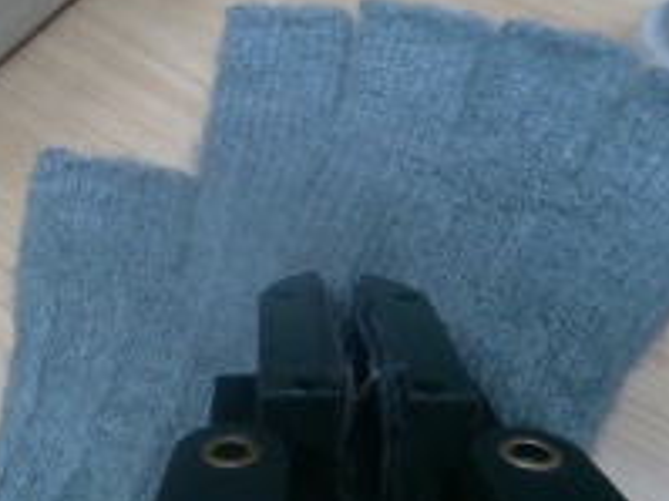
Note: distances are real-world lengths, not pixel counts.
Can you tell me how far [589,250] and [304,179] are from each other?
0.041 metres

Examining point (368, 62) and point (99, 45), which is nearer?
point (368, 62)

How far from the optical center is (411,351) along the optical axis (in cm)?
7.7

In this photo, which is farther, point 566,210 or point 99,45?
point 99,45

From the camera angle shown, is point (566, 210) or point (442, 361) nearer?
point (442, 361)

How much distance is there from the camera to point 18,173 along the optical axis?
0.703ft

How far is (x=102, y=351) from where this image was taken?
0.315ft

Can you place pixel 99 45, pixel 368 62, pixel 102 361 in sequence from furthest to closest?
pixel 99 45 → pixel 368 62 → pixel 102 361

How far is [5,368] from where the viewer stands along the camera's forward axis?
0.590 feet

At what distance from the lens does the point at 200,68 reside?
0.788 ft

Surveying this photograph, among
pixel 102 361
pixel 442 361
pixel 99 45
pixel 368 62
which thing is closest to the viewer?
pixel 442 361

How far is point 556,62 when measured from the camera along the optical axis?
114 mm

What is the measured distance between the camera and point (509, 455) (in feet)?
0.219

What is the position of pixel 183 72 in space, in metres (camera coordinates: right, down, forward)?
(-0.050, -0.058, 0.239)

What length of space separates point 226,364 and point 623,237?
0.182 ft

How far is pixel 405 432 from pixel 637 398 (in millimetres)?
134

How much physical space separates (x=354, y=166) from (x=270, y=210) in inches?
0.57

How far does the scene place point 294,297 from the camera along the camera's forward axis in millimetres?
88

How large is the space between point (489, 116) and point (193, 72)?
150 millimetres

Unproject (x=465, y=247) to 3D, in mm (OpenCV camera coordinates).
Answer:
(18, 0, 103)

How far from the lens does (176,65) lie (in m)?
0.240

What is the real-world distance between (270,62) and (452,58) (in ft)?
0.099

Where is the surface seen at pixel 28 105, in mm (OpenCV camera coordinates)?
(-98, -46, 229)
